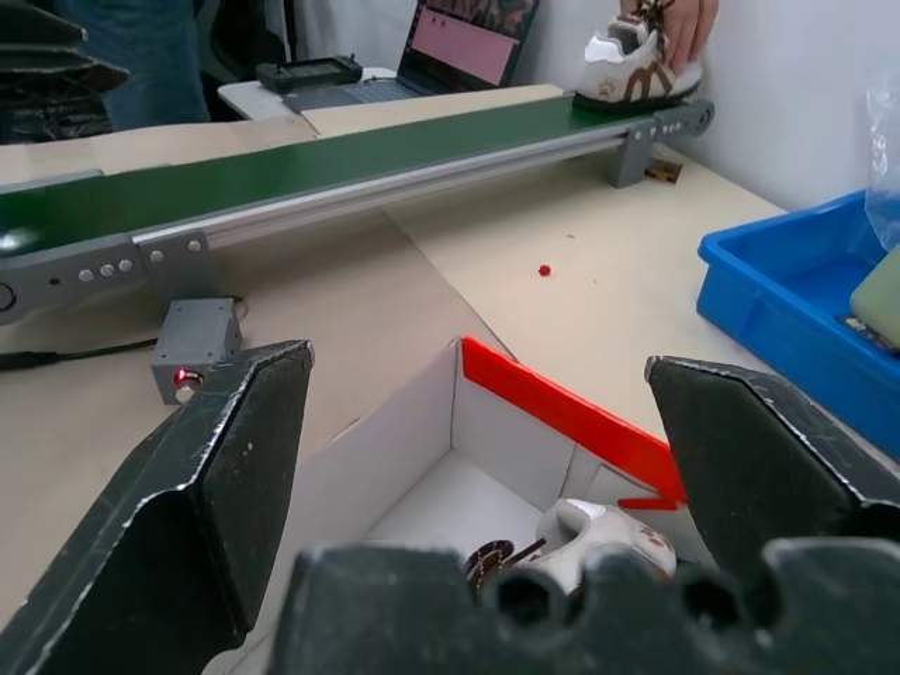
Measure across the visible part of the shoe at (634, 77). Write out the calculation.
Actual size: about 9.1 cm
Opposite edges: (608, 32), (653, 109)
Size in pixels = sqrt((653 - 608)^2 + (109 - 32)^2) = 89 px
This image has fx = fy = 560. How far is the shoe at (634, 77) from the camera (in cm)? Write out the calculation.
Distance = focal length * actual size / size in pixels = 560 * 9.1 / 89 = 57.3 cm
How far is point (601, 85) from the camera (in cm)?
56.2
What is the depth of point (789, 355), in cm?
37.0
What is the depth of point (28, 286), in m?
0.31
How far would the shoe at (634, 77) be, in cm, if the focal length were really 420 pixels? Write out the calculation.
Distance = focal length * actual size / size in pixels = 420 * 9.1 / 89 = 42.9 cm
